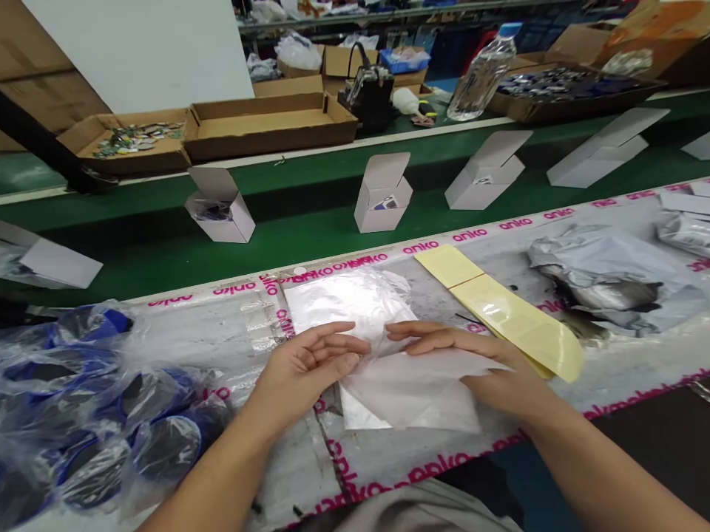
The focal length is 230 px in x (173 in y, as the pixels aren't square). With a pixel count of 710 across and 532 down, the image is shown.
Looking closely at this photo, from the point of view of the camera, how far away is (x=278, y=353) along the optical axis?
222mm

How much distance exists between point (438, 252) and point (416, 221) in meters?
0.102

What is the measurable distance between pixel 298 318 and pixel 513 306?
0.956ft

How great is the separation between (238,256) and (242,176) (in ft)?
0.930

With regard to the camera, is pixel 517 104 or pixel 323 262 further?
pixel 517 104

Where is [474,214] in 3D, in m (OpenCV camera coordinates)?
(0.231, -0.136, 0.517)

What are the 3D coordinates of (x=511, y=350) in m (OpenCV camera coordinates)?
(0.134, 0.098, 0.237)

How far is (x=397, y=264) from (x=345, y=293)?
0.359ft

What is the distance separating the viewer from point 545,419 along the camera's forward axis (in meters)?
0.226

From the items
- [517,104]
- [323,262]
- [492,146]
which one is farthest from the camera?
[517,104]

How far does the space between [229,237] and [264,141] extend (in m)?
0.369

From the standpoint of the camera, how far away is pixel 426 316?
34.5 centimetres

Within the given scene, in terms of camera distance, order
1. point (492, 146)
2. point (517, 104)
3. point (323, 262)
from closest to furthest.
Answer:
point (323, 262), point (492, 146), point (517, 104)

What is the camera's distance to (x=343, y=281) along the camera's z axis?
1.118ft

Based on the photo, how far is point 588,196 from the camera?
0.632 m

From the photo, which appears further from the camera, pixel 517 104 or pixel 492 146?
pixel 517 104

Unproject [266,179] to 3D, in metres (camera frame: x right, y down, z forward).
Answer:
(-0.199, -0.262, 0.491)

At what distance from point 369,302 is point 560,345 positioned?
23.1cm

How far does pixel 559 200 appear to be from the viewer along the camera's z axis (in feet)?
2.000

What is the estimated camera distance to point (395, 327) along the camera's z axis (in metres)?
0.271

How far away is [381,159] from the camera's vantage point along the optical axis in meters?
0.341

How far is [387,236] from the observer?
0.445 metres
